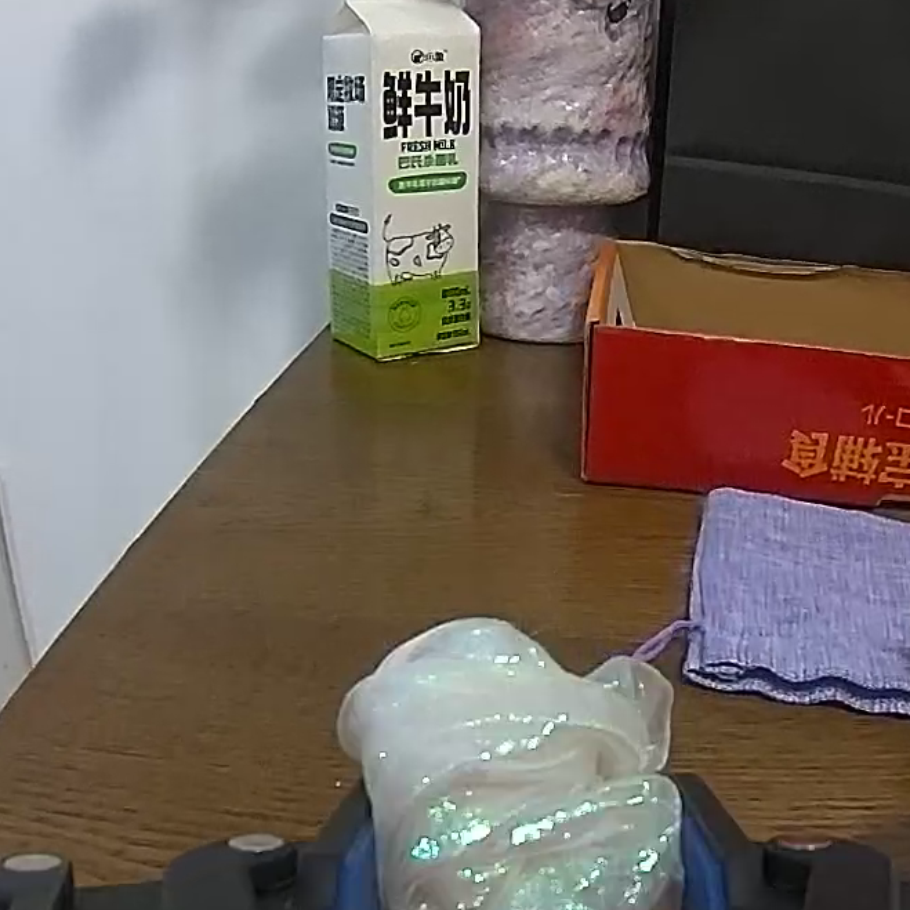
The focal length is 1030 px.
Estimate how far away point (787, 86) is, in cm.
58.4
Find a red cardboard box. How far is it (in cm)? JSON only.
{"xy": [757, 374], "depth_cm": 41.9}
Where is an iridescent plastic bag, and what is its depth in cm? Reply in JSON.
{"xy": [519, 793], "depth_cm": 12.6}
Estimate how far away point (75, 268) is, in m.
0.77
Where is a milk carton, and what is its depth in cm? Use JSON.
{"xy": [403, 44], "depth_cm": 53.6}
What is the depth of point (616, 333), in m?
0.42
